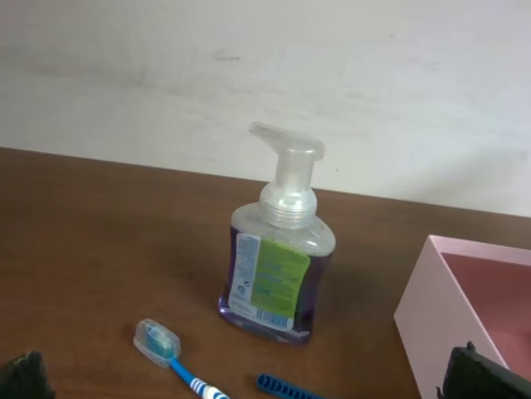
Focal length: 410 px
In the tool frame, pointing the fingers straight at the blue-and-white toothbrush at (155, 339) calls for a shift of 7.0 cm to the left and 13.4 cm down.
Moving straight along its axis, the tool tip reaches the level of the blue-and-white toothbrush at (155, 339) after 16.3 cm.
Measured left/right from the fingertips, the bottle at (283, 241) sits 2.4 cm to the right.
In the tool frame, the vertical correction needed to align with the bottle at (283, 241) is 6.4 cm down.
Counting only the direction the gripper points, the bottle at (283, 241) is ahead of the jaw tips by 18.6 cm.
